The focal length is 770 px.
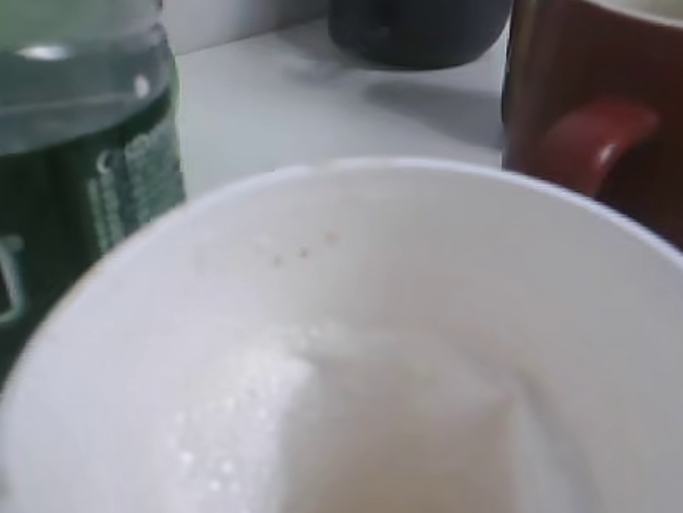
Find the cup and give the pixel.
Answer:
(407, 440)

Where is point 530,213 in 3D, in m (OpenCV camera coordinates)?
(0.024, -0.005, 0.095)

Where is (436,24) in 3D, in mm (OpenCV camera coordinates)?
(43, -105, 350)

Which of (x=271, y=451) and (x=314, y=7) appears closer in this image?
(x=271, y=451)

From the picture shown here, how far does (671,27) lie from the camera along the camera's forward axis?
0.155 m

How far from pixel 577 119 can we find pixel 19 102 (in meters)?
0.106

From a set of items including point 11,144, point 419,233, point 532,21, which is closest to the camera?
point 419,233

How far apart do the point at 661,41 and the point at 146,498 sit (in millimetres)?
133

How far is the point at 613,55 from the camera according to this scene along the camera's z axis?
0.165 m

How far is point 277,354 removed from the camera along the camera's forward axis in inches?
3.99

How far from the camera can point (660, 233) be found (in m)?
0.174

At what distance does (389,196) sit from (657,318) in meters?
0.035

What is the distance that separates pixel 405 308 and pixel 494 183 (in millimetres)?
22

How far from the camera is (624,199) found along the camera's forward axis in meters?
0.173

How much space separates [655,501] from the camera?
0.082 metres

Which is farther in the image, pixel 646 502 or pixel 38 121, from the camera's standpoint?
pixel 38 121

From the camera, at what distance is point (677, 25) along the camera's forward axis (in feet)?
0.506

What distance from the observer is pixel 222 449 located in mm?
96
